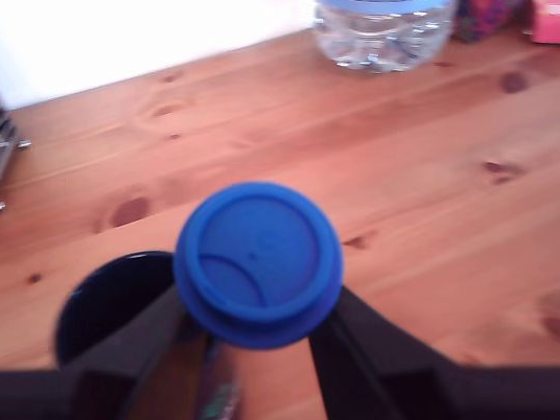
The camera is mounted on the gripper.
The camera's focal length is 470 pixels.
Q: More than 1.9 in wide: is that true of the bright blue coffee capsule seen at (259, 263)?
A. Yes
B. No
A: B
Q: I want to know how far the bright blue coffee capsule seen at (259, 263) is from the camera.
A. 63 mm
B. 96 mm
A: B
